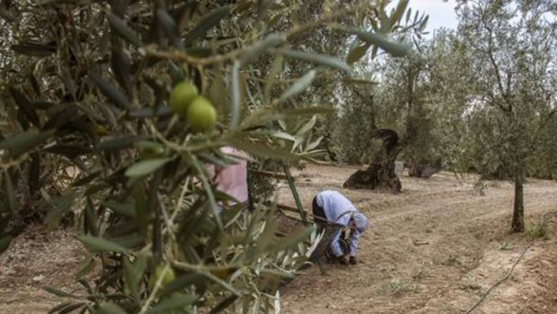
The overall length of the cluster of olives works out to 3.5 centimeters.
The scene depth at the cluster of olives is 52.4 centimeters.
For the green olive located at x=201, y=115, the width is 1.8 centimeters.
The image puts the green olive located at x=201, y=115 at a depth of 52.2 centimeters.
